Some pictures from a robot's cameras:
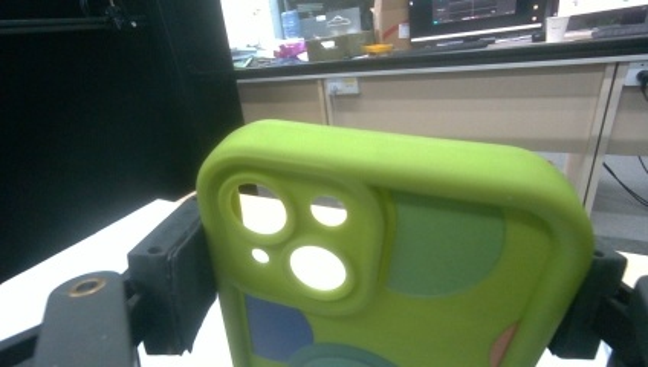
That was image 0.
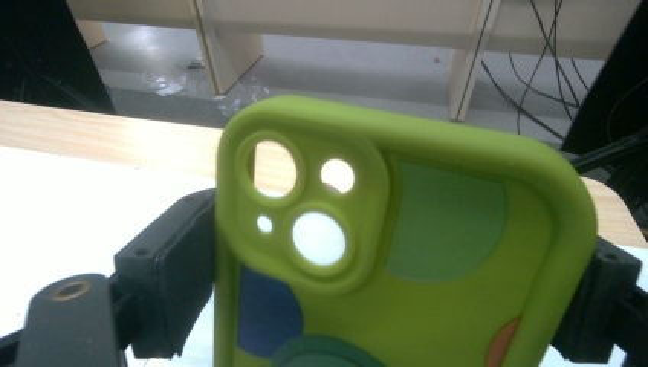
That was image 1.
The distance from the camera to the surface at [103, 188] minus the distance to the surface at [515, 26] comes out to -3 feet.
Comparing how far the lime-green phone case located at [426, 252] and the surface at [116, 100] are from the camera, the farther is the surface at [116, 100].
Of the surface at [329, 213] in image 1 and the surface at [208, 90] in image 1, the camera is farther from the surface at [208, 90] in image 1.
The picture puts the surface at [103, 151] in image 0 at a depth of 4 feet.
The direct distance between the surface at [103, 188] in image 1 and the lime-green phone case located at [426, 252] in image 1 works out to 1 foot.
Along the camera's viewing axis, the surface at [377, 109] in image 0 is 5 feet out.
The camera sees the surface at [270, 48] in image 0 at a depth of 7 feet.
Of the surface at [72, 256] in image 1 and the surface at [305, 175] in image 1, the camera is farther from the surface at [72, 256] in image 1.
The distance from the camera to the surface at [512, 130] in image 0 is 5 feet.
